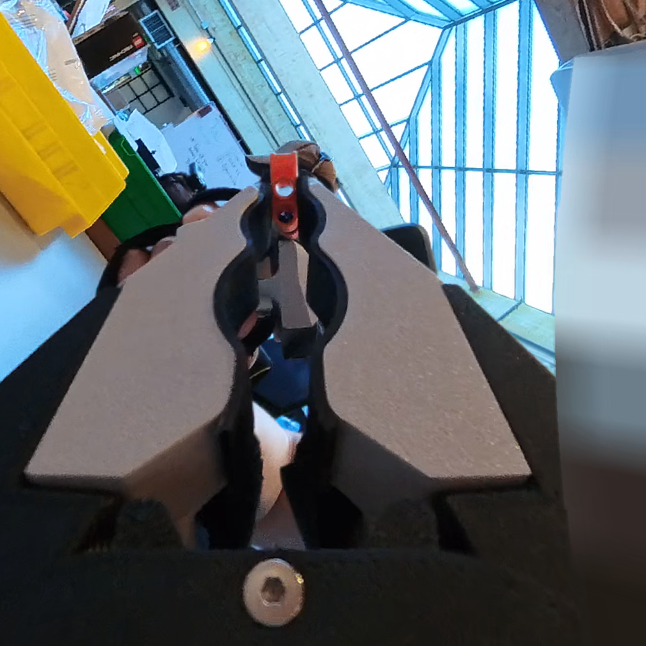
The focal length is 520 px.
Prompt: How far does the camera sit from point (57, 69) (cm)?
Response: 56.2 cm.

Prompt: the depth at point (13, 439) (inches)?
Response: 2.8 in.

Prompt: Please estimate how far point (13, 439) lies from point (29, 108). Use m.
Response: 0.491 m.

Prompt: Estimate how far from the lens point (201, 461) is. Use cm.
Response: 7.3 cm.

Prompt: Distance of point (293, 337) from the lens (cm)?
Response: 23.8 cm.

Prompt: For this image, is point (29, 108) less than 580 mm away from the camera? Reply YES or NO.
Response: YES.

